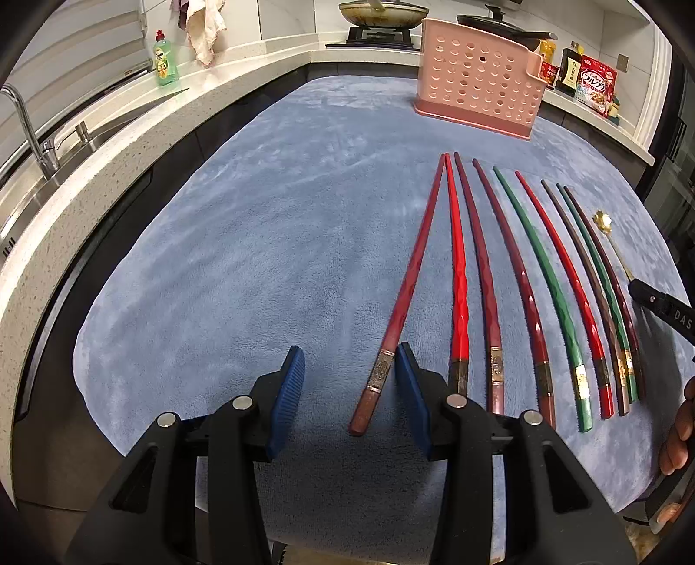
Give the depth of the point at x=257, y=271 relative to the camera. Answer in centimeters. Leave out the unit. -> 15.0
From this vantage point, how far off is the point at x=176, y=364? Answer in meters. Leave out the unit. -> 0.116
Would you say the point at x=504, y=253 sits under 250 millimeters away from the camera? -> yes
